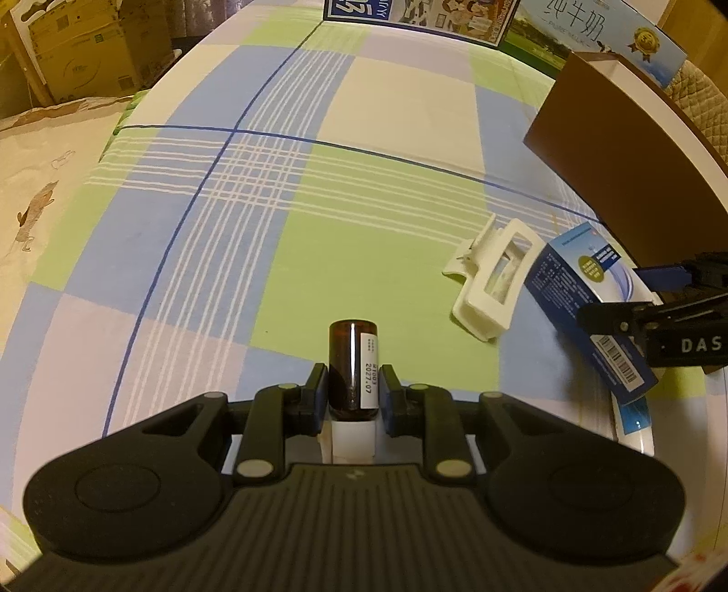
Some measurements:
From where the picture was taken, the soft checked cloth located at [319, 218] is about twenty-three centimetres away.
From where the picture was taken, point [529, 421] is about eight centimetres away.
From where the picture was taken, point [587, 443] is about six centimetres away.
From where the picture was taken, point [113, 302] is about eighteen centimetres away.
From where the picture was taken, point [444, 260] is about twenty-three centimetres away.
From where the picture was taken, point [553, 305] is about twenty-one centimetres away.
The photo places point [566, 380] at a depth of twenty centimetres.
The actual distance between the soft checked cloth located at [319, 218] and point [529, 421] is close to nineteen centimetres.
